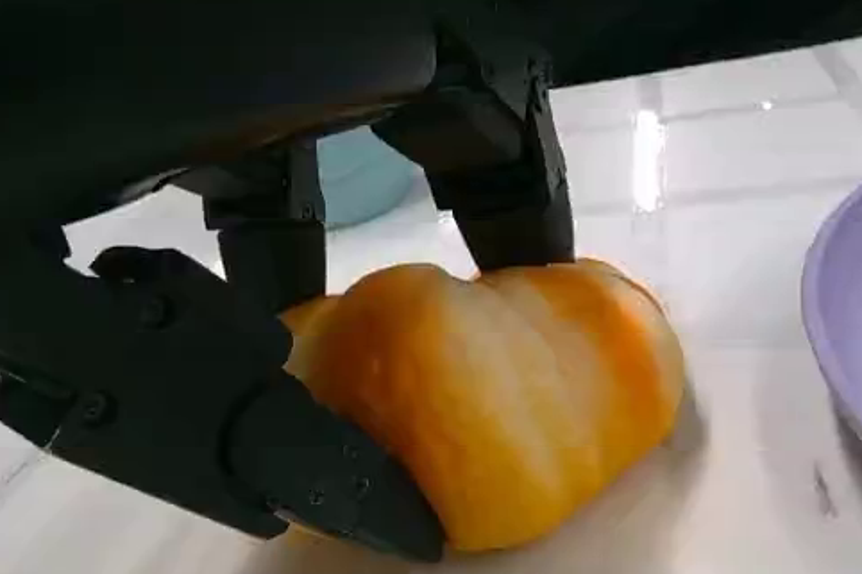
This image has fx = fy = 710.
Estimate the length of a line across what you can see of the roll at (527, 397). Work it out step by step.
Actual size ≈ 5.7 cm
Endpoints: (414, 264), (605, 489)
Size in the image = √((605 − 414)² + (489 − 264)²) = 295 px
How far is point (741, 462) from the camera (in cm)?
14.8
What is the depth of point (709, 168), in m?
0.281
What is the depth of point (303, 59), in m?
0.072
